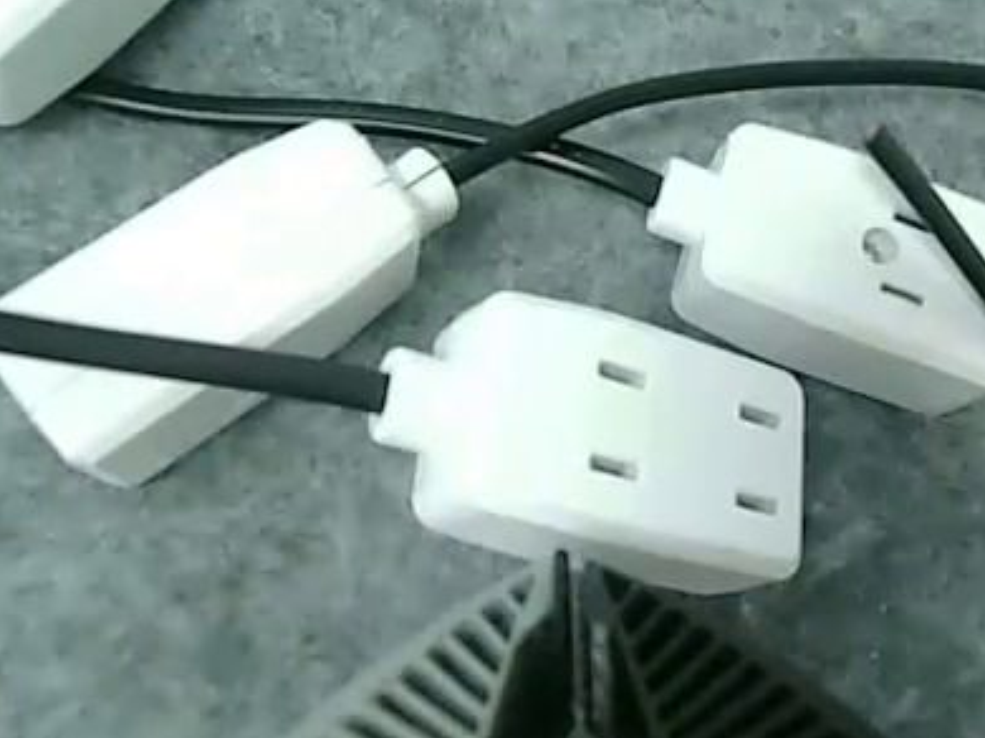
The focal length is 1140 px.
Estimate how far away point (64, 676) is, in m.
0.14
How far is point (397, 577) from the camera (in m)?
0.15
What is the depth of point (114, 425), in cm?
13.4
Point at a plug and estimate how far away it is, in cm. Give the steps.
Position in the image: (569, 428)
Endpoints: (389, 398), (802, 483)
Apparent size = √((802 − 389)² + (483 − 398)²) = 422 px
Physical size ≈ 5.5 cm
Distance = focal length × physical size / apparent size = 1140 × 5.5 / 422 = 14.9 cm
